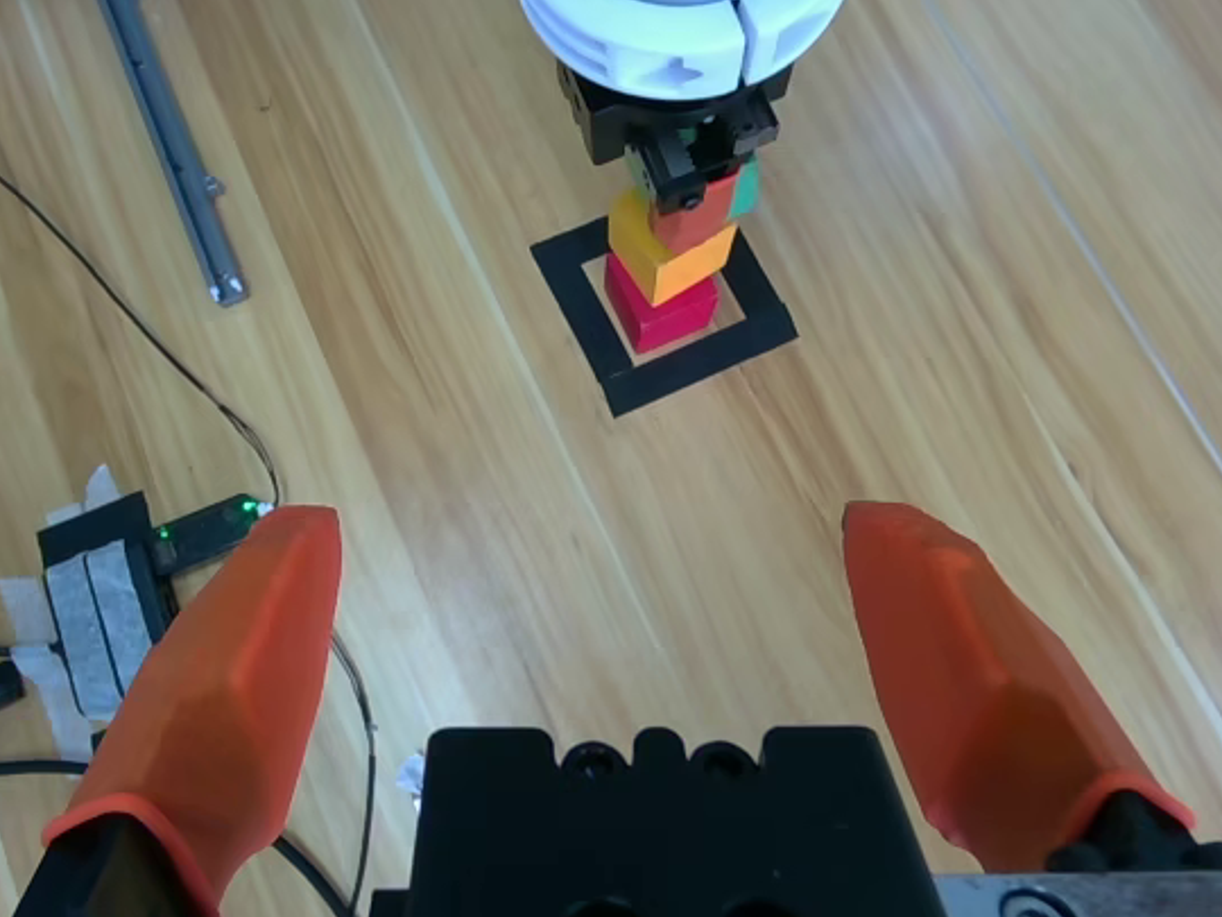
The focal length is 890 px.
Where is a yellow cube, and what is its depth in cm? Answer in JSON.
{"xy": [661, 272], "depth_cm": 36.9}
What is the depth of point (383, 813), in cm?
40.6
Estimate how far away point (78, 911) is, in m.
0.073
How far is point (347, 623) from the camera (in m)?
0.425
